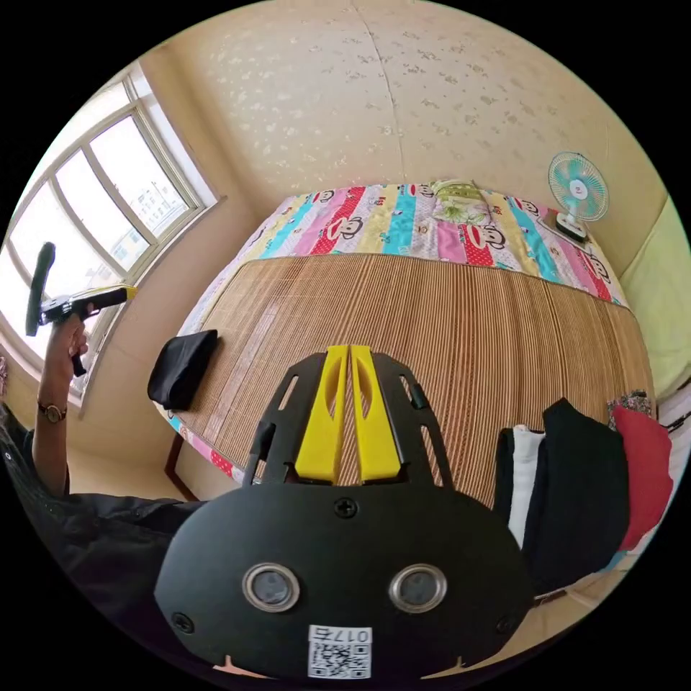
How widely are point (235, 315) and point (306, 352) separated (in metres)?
0.399

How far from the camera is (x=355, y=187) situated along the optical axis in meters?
1.032

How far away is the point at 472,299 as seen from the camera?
1.628ft

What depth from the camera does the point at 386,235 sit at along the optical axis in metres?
0.721

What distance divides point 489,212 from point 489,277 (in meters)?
0.465

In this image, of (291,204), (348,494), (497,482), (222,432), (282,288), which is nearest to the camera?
(348,494)

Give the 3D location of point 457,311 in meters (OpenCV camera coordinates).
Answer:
(0.299, -0.113, 0.492)

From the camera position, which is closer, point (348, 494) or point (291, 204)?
point (348, 494)

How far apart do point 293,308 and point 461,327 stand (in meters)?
0.508

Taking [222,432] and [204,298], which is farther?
[204,298]

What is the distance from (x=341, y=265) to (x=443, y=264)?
351 mm

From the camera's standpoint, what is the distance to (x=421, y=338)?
48.5cm

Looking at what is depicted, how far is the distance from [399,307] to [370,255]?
0.266m

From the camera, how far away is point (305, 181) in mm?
1093

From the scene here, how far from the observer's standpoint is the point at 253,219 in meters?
1.396

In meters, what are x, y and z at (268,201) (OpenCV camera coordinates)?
(-0.631, -1.221, 1.287)

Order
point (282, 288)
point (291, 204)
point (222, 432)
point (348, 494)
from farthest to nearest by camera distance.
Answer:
point (291, 204)
point (282, 288)
point (222, 432)
point (348, 494)

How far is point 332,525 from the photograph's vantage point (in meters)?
0.041

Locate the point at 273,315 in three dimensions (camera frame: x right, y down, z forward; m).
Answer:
(-0.247, -0.128, 0.654)

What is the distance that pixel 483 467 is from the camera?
1.030 feet

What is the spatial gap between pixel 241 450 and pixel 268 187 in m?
1.718

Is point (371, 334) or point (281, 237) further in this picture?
point (281, 237)

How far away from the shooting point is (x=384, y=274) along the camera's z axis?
24.17 inches
